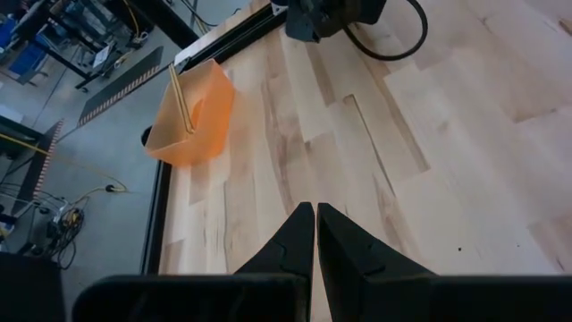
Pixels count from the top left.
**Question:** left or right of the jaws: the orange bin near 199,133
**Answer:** left

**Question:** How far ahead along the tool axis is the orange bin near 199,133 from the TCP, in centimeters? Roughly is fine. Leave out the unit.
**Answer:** 35

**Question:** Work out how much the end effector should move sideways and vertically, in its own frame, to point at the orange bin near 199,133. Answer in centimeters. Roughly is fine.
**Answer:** left: 15, then down: 6

